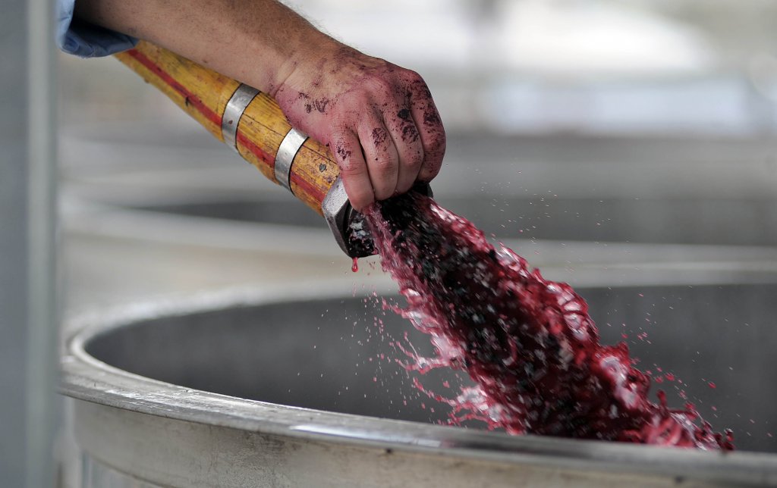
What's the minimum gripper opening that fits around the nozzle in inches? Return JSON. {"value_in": 3}
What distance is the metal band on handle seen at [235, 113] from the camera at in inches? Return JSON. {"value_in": 48}
